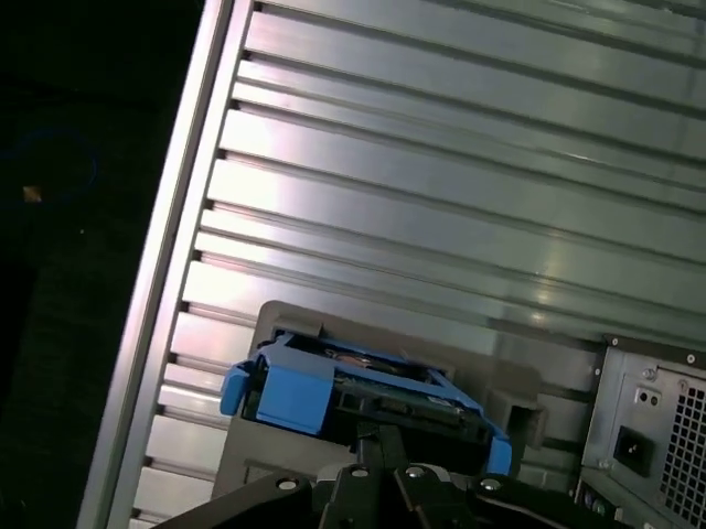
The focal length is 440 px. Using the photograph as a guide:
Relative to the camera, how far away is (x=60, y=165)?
1110 mm

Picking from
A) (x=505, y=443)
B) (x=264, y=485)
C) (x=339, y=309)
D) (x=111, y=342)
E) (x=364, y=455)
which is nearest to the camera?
(x=264, y=485)

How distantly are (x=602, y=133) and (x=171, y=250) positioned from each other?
13.72 inches

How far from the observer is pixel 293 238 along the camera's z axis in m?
0.332

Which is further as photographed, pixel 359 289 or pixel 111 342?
pixel 111 342

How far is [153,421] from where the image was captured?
0.325 metres

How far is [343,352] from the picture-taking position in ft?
0.926

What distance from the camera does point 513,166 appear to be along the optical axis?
0.338 m

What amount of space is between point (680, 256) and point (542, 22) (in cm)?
21.4

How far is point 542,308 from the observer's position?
336mm

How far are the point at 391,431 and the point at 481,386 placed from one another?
198mm

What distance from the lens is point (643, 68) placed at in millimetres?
342

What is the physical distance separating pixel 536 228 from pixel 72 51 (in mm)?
1294

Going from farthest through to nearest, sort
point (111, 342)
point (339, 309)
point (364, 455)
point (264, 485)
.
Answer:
point (111, 342)
point (339, 309)
point (364, 455)
point (264, 485)

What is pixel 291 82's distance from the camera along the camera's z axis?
0.336 meters

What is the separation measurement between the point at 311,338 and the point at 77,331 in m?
1.058

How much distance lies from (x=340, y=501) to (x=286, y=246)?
0.253 metres

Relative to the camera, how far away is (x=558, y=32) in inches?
13.43

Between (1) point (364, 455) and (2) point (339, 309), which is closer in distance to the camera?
(1) point (364, 455)

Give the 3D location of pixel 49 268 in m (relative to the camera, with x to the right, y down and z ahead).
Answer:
(-0.776, -0.004, 1.101)

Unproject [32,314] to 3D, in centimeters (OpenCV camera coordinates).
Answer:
(-81.5, 11.4, 109.6)

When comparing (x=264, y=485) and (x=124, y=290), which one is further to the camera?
(x=124, y=290)

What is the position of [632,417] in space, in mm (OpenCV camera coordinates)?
(195, 103, 301)
